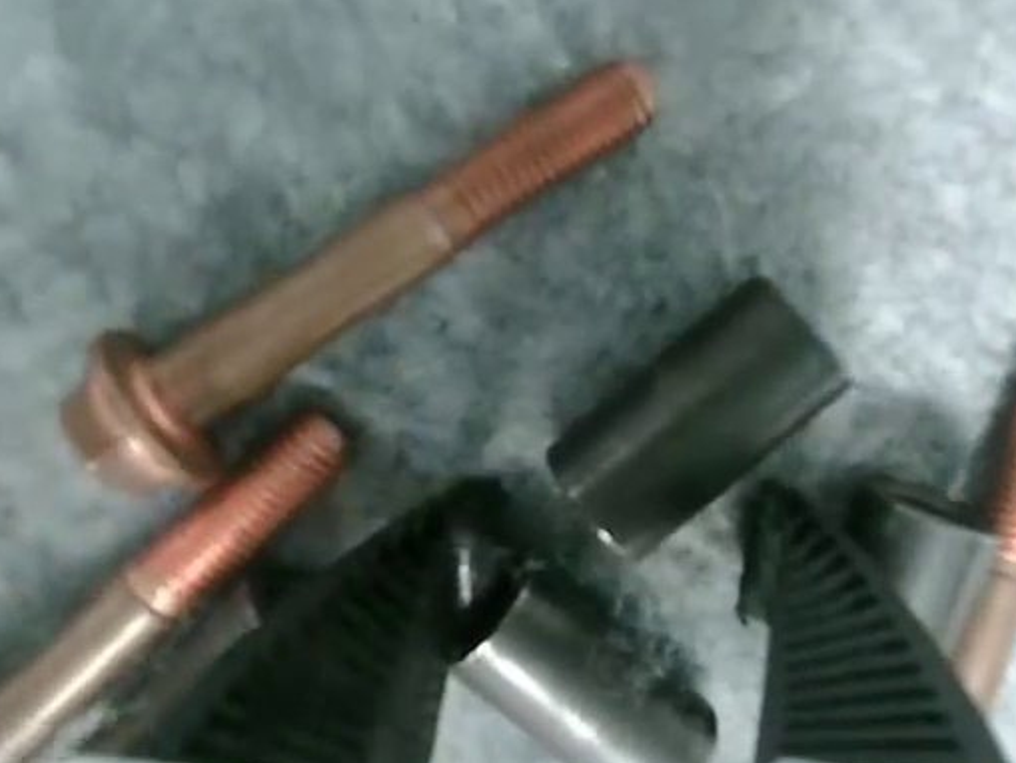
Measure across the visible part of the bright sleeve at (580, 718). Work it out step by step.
Actual span ≈ 1.4 cm
Endpoints: (553, 754), (623, 664)
Span in the image = sqrt((623 - 553)^2 + (754 - 664)^2) = 114 px
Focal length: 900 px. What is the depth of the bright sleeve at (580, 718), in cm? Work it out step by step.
Distance from the camera = focal length * actual span / span in the image = 900 * 1.4 / 114 = 11.1 cm
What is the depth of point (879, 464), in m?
0.12
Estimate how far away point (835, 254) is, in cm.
10.6
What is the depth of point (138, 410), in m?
0.09
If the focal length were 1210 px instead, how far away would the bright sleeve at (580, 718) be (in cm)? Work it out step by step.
Distance from the camera = focal length * actual span / span in the image = 1210 * 1.4 / 114 = 14.9 cm
